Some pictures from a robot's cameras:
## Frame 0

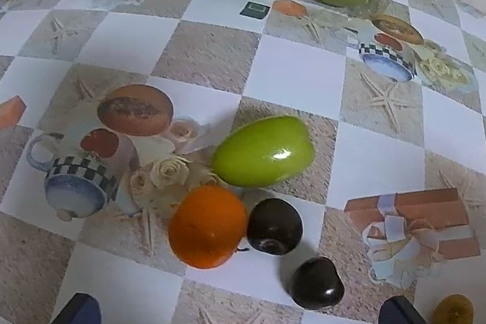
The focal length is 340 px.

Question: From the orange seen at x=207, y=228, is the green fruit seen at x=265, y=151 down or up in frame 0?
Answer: Up

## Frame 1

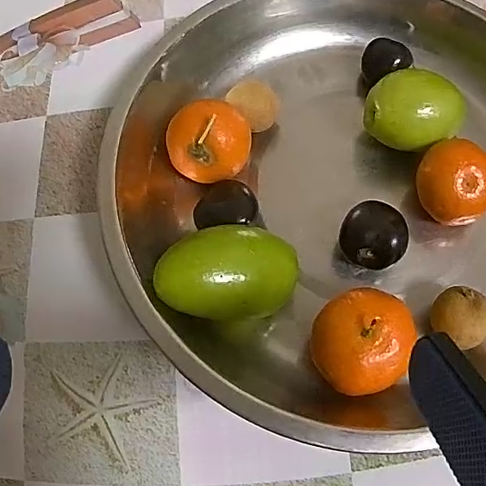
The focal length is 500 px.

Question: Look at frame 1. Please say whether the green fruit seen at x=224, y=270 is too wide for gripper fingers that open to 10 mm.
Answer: Yep

